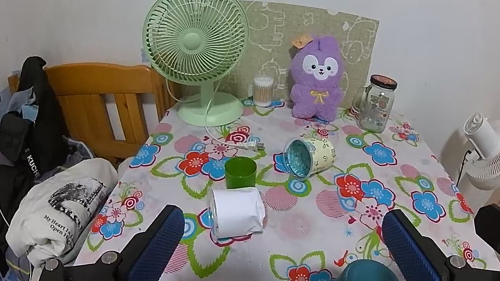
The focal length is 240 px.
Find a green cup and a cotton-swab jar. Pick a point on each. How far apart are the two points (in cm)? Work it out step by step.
Green cup: pixel (240, 173), depth ≈ 38.9 cm
Cotton-swab jar: pixel (263, 91), depth ≈ 64.2 cm
Gap across the image ≈ 18.8 cm
Depth gap = 64.2 - 38.9 = 25.3 cm
Straight-line distance = sqrt(gap across the image^2 + depth gap^2) = sqrt(18.8^2 + 25.3^2) = 31.5 cm
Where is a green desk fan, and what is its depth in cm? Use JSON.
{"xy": [196, 50], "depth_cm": 41.0}
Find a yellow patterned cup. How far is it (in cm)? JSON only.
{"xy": [308, 157], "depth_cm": 42.0}
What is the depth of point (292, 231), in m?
0.333
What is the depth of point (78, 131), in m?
0.693
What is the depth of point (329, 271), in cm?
28.0
